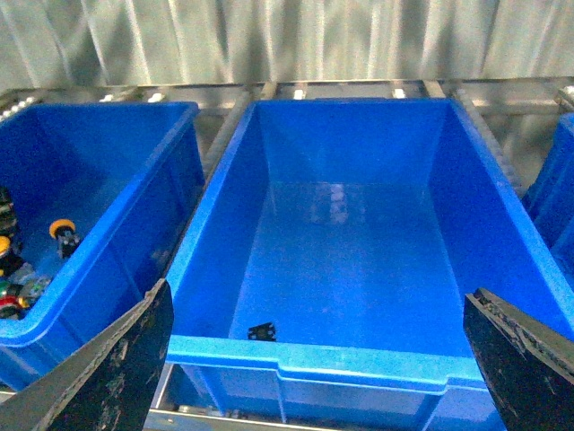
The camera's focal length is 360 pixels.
Seen from the wrist camera, the thick-rimmed plastic box at <358, 362> sits off the gripper axis vertically, at 15.0 cm down.
I need to move sideways to line up with the thick-rimmed plastic box at <358, 362>, and the move is 4.3 cm to the right.
The remaining forward travel before the fingers are even with the thick-rimmed plastic box at <358, 362> is 9.7 cm.
